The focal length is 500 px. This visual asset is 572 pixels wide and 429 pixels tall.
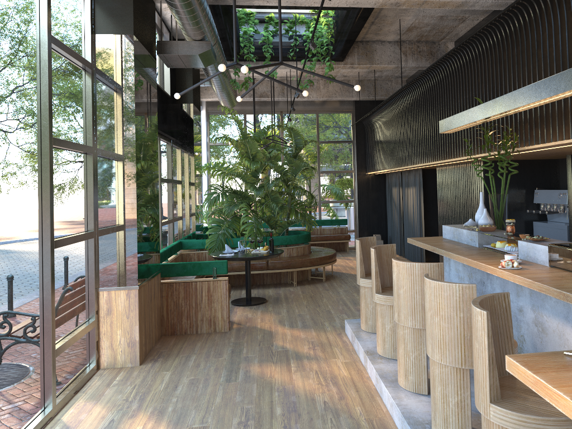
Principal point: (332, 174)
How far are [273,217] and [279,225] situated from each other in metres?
0.29

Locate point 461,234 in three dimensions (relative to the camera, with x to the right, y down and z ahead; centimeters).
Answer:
(140, 65, 539)

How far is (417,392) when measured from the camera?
3.67 m

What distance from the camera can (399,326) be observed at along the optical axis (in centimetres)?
381

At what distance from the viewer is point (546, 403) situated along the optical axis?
2.18 meters

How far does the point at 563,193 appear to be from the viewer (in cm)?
659

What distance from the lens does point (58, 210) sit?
4.12m

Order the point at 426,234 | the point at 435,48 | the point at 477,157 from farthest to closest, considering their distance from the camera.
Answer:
the point at 426,234 → the point at 435,48 → the point at 477,157

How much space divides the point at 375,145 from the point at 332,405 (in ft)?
29.1

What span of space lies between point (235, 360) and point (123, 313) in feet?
3.89

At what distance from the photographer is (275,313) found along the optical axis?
6.78 m

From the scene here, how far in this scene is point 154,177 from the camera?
18.7ft

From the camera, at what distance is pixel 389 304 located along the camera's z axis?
4390 millimetres

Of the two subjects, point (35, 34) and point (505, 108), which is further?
point (505, 108)

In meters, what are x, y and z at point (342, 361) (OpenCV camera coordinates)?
(0.09, 1.81, 4.81)

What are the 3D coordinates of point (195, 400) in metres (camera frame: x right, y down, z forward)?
(-1.11, 1.83, 4.01)

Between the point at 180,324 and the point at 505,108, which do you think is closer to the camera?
the point at 505,108

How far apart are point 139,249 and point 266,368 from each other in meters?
1.73

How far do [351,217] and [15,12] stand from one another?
10.6 metres

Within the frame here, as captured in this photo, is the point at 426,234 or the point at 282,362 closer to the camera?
the point at 282,362

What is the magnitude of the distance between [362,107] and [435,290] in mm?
10763

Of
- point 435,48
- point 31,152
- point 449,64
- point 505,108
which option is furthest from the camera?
point 435,48

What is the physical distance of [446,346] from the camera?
2890 millimetres
